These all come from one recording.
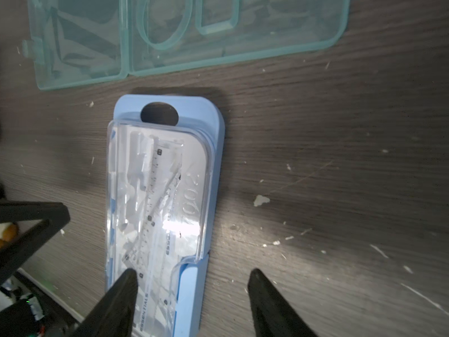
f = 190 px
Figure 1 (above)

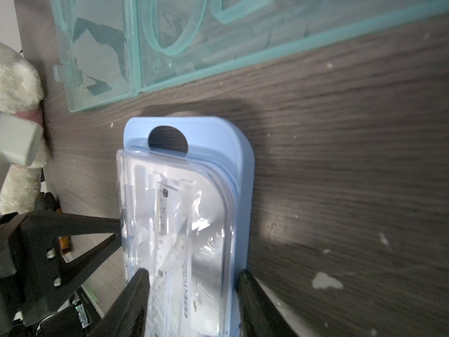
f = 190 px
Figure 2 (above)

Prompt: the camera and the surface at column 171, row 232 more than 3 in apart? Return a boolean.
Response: true

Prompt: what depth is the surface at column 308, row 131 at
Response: 3.1 in

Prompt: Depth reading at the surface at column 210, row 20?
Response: 3.6 in

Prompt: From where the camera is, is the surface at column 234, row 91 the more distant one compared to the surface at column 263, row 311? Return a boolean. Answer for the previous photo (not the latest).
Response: true

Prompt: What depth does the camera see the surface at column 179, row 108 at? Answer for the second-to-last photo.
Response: 5.3 in

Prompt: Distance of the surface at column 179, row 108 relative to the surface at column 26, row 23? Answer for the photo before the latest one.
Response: 10.9 in

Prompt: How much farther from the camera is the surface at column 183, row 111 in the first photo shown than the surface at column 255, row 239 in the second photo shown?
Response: 1.3 in

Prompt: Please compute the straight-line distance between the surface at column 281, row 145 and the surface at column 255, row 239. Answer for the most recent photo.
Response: 1.9 in

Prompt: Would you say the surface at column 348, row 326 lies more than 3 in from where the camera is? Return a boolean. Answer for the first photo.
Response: true

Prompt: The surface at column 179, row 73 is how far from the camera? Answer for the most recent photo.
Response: 4.3 in

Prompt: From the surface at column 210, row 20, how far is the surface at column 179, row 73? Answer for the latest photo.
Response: 1.2 in

